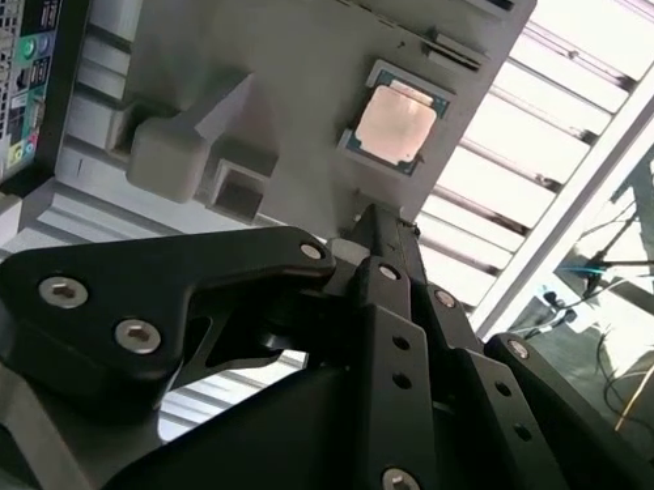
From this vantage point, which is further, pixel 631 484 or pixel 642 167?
pixel 642 167

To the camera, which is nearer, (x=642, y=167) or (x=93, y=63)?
(x=93, y=63)

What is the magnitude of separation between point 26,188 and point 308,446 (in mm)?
338

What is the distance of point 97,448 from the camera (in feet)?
0.224

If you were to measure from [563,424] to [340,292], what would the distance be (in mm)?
54

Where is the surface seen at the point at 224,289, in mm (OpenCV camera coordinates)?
(-19, 8, 97)

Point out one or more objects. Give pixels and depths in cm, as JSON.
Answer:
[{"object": "grey holder tray", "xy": [313, 56], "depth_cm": 33.0}, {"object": "cpu", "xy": [396, 124], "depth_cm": 33.1}]

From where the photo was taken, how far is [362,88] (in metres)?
0.337

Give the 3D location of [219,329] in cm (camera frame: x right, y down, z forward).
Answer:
(-2.1, 1.7, 10.3)

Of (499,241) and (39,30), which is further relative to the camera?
(499,241)

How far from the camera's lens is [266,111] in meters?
0.348

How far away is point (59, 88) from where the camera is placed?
33.9cm

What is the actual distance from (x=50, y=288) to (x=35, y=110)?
308mm

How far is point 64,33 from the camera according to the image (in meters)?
0.323

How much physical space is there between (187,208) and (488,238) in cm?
22.9

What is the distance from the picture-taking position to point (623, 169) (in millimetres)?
355

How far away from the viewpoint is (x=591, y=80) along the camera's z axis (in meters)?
0.331

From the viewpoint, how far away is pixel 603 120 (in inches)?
13.46
